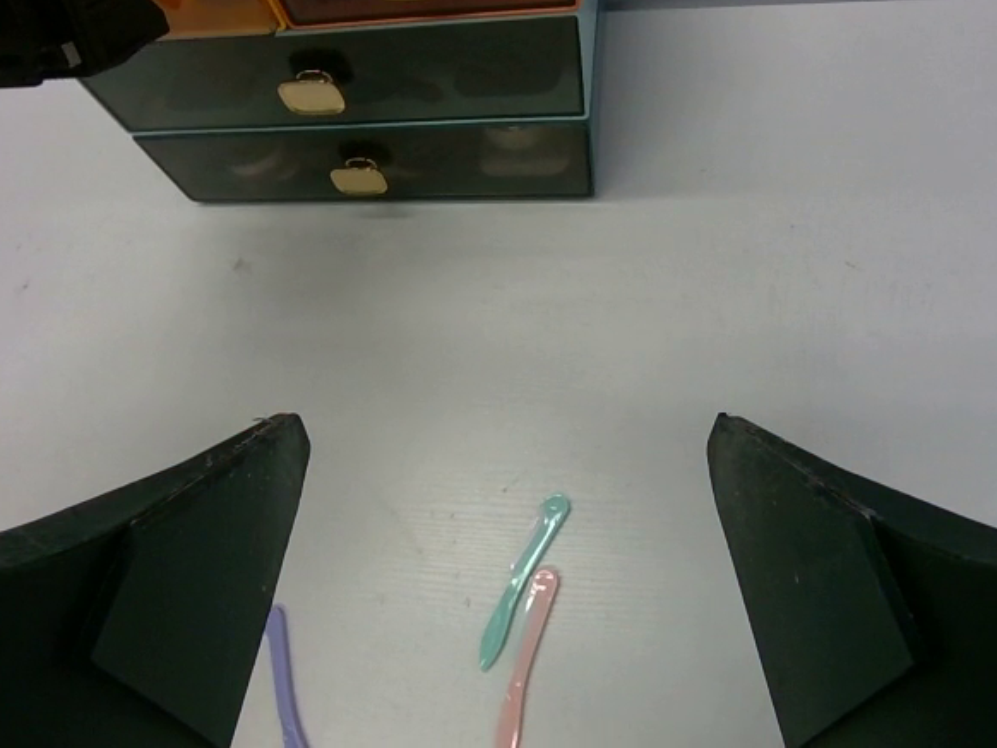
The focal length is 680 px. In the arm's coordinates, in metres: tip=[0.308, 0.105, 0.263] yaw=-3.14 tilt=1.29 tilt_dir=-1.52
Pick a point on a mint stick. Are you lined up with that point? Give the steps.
Mint stick: pixel (516, 587)
Going straight down, the gripper lands at: (584, 564)
Error right in the picture ≈ -0.039 m
Error up in the picture ≈ -0.012 m
Picture right, in the arm's axes = (cos(yaw), sin(yaw)) = (cos(-3.14), sin(-3.14)) = (-1.000, -0.002)
Picture up, in the arm's axes = (-sin(yaw), cos(yaw)) = (0.002, -1.000)
Move = error right × picture right + error up × picture up = -0.039 × (-1.000, -0.002) + (-0.012) × (0.002, -1.000) = (0.039, 0.012) m
Target = tip + move = (0.308, 0.105) + (0.039, 0.012) = (0.347, 0.117) m
Length of the move = √(0.039² + 0.012²) = 0.041 m
Lined up (within 0.02 m)? 0.041 ≥ 0.02, so no
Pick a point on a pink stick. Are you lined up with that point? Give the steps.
Pink stick: pixel (526, 663)
Going straight down, the gripper lands at: (584, 564)
Error right in the picture ≈ -0.034 m
Error up in the picture ≈ -0.052 m
Picture right, in the arm's axes = (cos(yaw), sin(yaw)) = (cos(-3.14), sin(-3.14)) = (-1.000, -0.002)
Picture up, in the arm's axes = (-sin(yaw), cos(yaw)) = (0.002, -1.000)
Move = error right × picture right + error up × picture up = -0.034 × (-1.000, -0.002) + (-0.052) × (0.002, -1.000) = (0.034, 0.052) m
Target = tip + move = (0.308, 0.105) + (0.034, 0.052) = (0.342, 0.157) m
Length of the move = √(0.034² + 0.052²) = 0.062 m
Lined up (within 0.02 m)? 0.062 ≥ 0.02, so no
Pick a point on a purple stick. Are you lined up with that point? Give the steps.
Purple stick: pixel (283, 680)
Going straight down, the gripper lands at: (584, 564)
Error right in the picture ≈ -0.175 m
Error up in the picture ≈ -0.062 m
Picture right, in the arm's axes = (cos(yaw), sin(yaw)) = (cos(-3.14), sin(-3.14)) = (-1.000, -0.002)
Picture up, in the arm's axes = (-sin(yaw), cos(yaw)) = (0.002, -1.000)
Move = error right × picture right + error up × picture up = -0.175 × (-1.000, -0.002) + (-0.062) × (0.002, -1.000) = (0.175, 0.062) m
Target = tip + move = (0.308, 0.105) + (0.175, 0.062) = (0.483, 0.167) m
Length of the move = √(0.175² + 0.062²) = 0.186 m
Lined up (within 0.02 m)? 0.186 ≥ 0.02, so no
